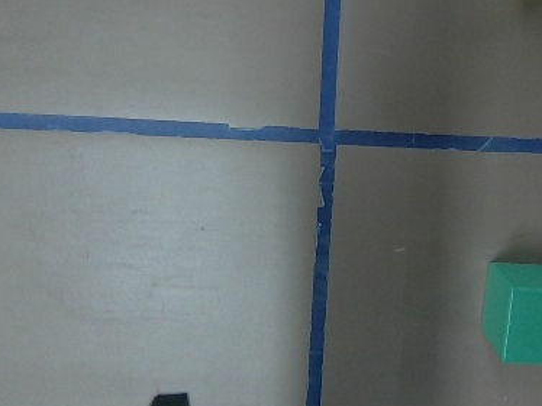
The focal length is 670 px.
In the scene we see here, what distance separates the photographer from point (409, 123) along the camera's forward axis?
42.3 cm

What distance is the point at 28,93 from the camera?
429 mm

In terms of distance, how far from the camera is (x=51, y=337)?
0.468m

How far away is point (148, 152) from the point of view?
43.5 cm

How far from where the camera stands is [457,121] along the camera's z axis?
42.2 centimetres

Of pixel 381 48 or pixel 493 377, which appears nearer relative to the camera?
pixel 381 48

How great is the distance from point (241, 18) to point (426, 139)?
5.52 inches

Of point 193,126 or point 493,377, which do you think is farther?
point 493,377

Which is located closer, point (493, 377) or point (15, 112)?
point (15, 112)

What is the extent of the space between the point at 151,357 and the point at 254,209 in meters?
0.124

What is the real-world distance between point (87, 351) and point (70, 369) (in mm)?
17

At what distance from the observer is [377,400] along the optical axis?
47.0cm

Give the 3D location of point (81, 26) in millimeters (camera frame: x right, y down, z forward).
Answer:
(-115, -108, 418)

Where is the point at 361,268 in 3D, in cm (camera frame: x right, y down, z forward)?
(6.0, 4.4, 44.8)

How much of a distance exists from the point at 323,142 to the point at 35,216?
0.190 meters

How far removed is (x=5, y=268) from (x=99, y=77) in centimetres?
14.0

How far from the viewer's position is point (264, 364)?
46.7 cm

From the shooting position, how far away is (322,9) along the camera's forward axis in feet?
1.341

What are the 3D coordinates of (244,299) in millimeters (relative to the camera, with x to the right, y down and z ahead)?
(-17, 64, 457)

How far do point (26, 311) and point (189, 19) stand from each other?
21.9 centimetres

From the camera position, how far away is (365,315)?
0.456 m
